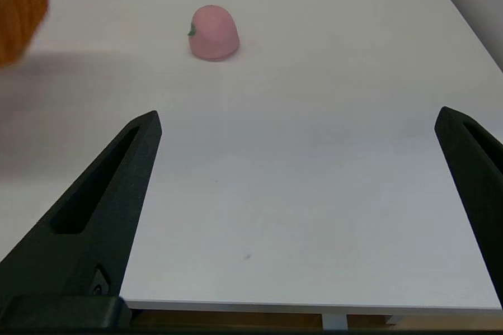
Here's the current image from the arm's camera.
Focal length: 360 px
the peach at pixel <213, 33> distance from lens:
0.437 m
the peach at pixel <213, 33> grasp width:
0.062 m
